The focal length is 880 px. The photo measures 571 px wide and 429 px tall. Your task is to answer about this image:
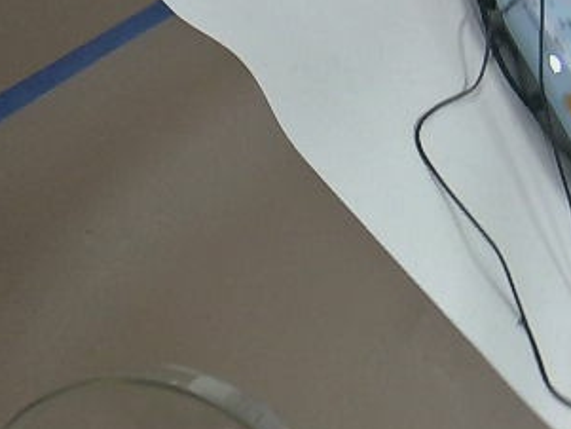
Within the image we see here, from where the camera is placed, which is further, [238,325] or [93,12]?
[93,12]

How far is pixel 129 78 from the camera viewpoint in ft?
1.304

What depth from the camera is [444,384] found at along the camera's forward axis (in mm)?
425

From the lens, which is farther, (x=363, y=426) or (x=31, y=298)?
(x=363, y=426)

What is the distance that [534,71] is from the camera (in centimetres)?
81.1

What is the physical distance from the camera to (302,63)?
65.7 cm

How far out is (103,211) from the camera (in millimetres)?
354

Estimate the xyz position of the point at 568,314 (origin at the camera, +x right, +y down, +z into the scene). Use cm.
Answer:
(22.2, 7.9, 70.3)

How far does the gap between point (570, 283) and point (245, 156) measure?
40.4 centimetres

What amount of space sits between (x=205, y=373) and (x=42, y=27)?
0.541ft

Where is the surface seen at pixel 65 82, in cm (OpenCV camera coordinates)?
(-9.4, -5.6, 37.5)

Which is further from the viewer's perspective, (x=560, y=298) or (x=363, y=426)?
(x=560, y=298)

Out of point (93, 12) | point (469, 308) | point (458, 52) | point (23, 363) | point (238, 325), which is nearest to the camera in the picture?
point (23, 363)

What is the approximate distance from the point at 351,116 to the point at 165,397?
1.219 ft

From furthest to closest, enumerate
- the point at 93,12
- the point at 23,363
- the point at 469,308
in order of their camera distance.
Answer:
the point at 469,308 → the point at 93,12 → the point at 23,363

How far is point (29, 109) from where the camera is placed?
35.7 cm

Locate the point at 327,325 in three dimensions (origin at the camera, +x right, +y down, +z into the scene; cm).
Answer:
(1.9, 5.0, 39.8)

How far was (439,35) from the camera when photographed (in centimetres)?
78.8

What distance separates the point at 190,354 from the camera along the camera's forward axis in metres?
0.346

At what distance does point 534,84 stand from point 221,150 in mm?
483

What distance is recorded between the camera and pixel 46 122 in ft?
1.177

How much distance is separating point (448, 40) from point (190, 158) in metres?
0.456

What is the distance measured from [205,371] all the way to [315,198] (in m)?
0.121
